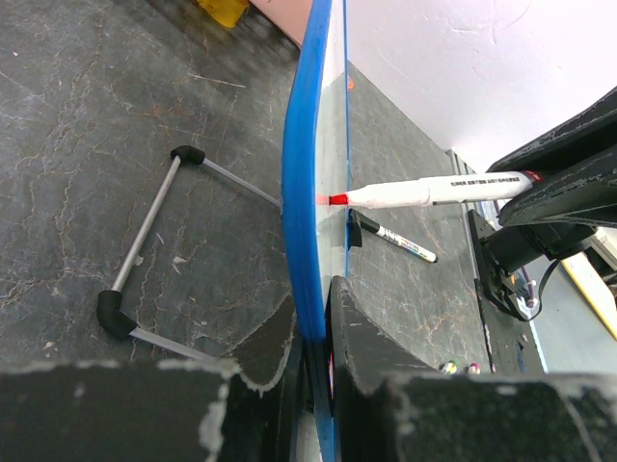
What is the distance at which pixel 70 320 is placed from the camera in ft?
0.649

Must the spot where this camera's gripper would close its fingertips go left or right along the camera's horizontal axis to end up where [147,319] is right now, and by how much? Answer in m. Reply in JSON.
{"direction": "left", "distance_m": 0.088}

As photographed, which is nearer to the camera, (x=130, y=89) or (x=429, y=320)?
(x=130, y=89)

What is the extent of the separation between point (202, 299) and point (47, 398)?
0.223 meters

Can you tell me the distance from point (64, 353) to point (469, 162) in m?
0.827

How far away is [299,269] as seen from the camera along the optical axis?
8.1 centimetres

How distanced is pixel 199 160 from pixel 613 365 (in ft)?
2.671

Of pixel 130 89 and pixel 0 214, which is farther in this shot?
pixel 130 89

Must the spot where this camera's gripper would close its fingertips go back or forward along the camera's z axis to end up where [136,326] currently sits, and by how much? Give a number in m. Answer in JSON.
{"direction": "forward", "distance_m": 0.065}

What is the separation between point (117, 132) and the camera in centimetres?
28.2

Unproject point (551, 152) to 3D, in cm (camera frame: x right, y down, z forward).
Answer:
(9.0, -2.9, 15.0)

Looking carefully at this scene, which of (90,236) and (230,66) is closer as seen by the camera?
(90,236)

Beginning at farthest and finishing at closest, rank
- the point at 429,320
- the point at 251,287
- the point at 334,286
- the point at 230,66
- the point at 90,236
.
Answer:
the point at 230,66 > the point at 429,320 > the point at 251,287 > the point at 90,236 > the point at 334,286

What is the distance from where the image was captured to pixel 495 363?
1.445ft

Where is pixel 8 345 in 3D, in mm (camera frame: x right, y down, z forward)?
(-125, 47, 177)

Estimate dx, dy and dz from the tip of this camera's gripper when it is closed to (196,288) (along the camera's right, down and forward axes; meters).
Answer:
(-0.071, 0.015, 0.103)

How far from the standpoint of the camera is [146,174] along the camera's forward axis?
0.277m

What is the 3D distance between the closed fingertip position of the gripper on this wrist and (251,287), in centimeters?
13.9

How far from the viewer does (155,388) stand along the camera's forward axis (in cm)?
3.4

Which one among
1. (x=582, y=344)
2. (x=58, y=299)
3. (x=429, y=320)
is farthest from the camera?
(x=582, y=344)

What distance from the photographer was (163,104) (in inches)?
12.97

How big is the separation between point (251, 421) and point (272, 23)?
24.63 inches

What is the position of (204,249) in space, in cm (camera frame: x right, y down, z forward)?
(-6.7, 1.2, 27.3)

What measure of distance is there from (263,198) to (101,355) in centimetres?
17.9

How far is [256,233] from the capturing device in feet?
1.032

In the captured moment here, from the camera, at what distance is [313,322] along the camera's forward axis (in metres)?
0.094

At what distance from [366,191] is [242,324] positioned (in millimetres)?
152
